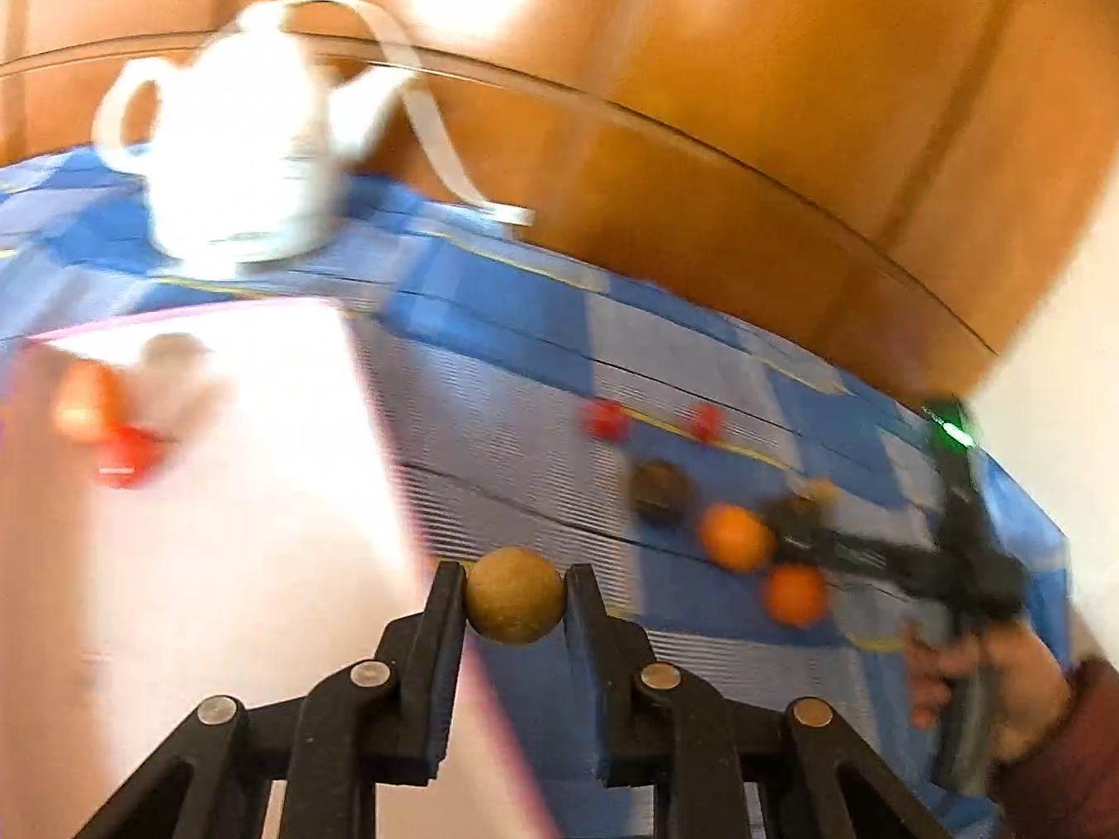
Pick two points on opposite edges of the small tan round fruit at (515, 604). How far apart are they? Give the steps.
Physical size: about 2.3 cm
Edges: (513, 546), (518, 646)
Apparent size = sqrt((518 - 513)^2 + (646 - 546)^2) = 100 px
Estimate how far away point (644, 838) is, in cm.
15.6
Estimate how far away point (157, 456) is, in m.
0.202
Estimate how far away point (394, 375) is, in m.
0.290
